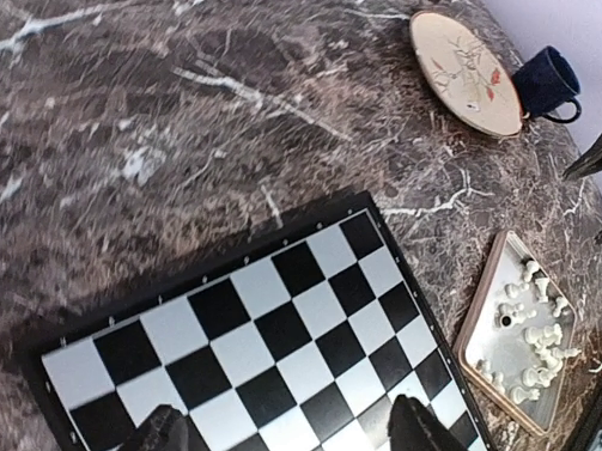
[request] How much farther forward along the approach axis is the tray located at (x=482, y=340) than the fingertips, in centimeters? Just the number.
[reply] 20.0
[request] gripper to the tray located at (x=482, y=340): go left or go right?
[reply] right
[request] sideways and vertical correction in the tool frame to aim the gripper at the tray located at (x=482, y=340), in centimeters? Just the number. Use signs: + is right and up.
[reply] [19.0, -17.0]
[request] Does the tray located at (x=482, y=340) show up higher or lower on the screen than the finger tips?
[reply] higher
